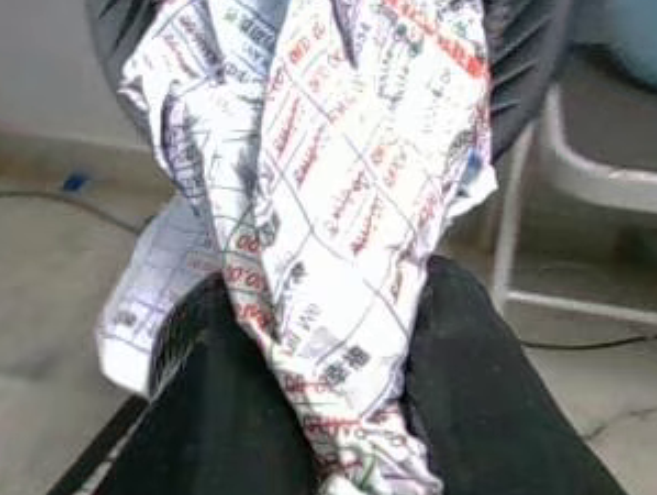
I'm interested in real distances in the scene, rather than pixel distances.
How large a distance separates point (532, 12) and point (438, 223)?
38.8 cm

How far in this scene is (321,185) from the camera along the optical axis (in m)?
0.070

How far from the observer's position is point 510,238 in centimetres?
103.6

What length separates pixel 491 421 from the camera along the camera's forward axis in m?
0.063

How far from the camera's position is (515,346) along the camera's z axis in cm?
7.3

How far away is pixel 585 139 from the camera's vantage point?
92.1 centimetres

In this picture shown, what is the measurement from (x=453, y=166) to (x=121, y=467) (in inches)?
1.58

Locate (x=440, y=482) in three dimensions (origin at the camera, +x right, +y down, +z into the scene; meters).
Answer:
(0.007, 0.016, 0.062)

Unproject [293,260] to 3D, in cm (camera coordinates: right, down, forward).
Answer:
(-0.3, 0.1, 6.7)

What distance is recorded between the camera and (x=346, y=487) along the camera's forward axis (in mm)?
61

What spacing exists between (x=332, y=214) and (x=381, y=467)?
0.064ft

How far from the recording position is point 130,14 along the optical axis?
472 millimetres

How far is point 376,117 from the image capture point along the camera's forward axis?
0.253 feet

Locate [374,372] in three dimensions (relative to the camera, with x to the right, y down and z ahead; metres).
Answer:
(0.003, 0.009, 0.066)

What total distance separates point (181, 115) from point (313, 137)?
0.55 inches

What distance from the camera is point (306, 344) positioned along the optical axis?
6.5 centimetres
